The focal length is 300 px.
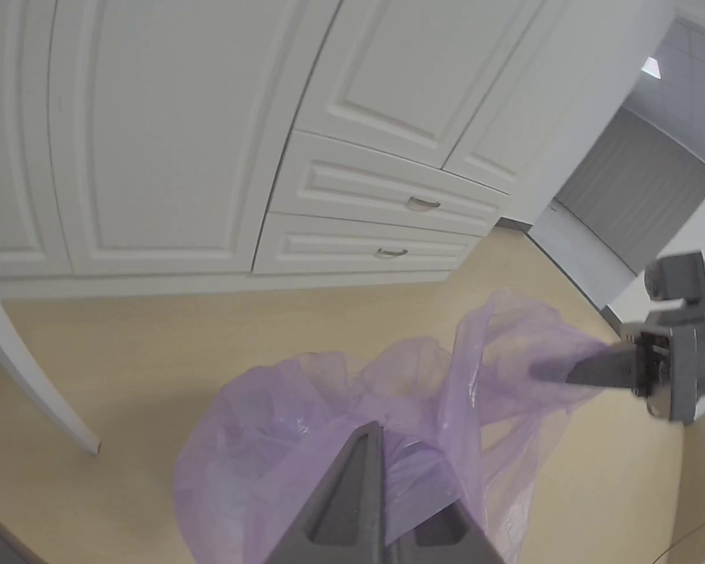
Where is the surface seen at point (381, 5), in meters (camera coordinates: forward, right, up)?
(0.373, 0.036, 0.450)

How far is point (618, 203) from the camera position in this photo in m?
4.475

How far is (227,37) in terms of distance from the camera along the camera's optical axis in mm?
339

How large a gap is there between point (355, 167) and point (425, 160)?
185 mm

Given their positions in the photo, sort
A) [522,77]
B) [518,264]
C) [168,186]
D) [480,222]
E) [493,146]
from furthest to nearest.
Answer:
[518,264]
[480,222]
[493,146]
[522,77]
[168,186]

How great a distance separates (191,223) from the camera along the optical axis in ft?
1.811

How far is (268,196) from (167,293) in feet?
1.159

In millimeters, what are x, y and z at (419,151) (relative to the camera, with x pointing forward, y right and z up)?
(640, 149, 302)

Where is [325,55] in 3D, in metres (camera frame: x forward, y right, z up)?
(0.415, -0.052, 0.368)

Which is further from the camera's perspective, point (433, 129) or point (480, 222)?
point (480, 222)

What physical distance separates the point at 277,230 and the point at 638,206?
22.479 ft

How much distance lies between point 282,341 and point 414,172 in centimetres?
51.7

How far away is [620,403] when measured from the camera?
3.447 feet

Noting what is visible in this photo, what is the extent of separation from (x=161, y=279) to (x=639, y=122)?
7537 millimetres

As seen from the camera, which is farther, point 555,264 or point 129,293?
point 555,264

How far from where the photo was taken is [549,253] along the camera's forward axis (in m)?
2.306

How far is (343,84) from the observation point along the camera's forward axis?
0.463m

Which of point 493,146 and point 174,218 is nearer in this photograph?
point 174,218

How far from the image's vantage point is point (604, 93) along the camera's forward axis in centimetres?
143.2

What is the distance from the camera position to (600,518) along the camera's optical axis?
1.891ft

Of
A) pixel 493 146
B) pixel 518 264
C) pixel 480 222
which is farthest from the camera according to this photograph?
pixel 518 264

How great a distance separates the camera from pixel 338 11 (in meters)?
0.363

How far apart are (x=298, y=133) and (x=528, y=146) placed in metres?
0.696
